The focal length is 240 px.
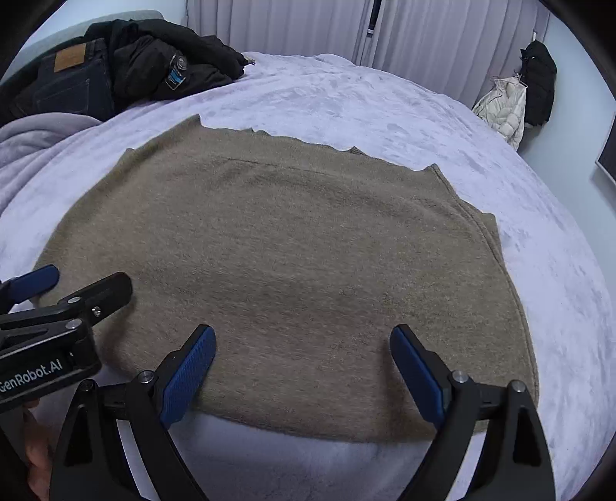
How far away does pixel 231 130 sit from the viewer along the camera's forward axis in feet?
0.842

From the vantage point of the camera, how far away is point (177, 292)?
13.5 centimetres

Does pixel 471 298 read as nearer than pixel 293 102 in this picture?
Yes

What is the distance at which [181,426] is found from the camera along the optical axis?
89mm

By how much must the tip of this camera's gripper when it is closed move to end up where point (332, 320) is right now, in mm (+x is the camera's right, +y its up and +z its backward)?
(17, 2, -6)

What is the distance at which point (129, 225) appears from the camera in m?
0.150

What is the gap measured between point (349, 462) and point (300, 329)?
0.082 meters

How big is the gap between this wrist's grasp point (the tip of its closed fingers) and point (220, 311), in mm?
50

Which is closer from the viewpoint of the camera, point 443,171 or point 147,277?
point 147,277

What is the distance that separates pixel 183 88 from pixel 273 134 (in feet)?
1.080

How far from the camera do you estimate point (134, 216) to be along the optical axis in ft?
0.518

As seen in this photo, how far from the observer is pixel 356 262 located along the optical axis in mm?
156

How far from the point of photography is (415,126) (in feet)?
1.232

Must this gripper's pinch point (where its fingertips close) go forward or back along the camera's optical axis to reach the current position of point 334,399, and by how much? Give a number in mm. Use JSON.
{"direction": "back", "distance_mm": 21}

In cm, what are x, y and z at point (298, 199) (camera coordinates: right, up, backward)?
(-0.3, 5.1, -18.7)

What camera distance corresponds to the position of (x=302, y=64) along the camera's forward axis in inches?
29.39

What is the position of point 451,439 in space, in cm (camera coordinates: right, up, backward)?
(3.9, -4.7, -3.9)

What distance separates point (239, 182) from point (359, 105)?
15.02 inches

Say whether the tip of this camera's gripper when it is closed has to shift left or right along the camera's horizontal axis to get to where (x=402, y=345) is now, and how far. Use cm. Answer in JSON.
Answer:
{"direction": "right", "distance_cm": 4.5}

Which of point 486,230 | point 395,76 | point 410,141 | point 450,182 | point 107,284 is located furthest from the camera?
point 395,76

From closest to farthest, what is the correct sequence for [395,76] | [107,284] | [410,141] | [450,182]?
[107,284] < [450,182] < [410,141] < [395,76]

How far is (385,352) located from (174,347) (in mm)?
122

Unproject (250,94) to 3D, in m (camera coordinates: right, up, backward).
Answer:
(-0.107, 0.347, -0.391)

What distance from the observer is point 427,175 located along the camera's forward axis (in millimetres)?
244

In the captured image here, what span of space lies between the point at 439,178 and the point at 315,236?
190 millimetres

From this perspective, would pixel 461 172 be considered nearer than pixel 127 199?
No

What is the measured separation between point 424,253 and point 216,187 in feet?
0.594
